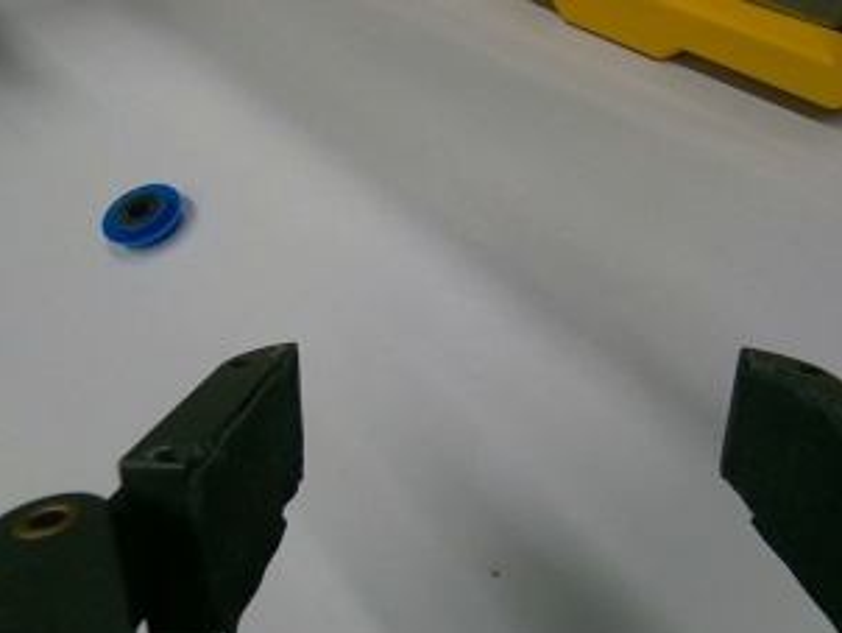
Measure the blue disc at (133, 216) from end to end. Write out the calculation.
True span: about 2.7 cm
Edge pixels: (104, 216), (179, 216)
Span in the image = 179 - 104 = 75 px
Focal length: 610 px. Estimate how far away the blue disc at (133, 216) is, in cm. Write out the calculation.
Distance from the camera = focal length * true span / span in the image = 610 * 2.7 / 75 = 22.0 cm
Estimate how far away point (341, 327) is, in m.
0.189
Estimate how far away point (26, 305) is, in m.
0.214
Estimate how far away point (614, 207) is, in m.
0.200
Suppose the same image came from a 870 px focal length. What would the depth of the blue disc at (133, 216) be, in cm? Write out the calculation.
Distance from the camera = focal length * true span / span in the image = 870 * 2.7 / 75 = 31.3 cm
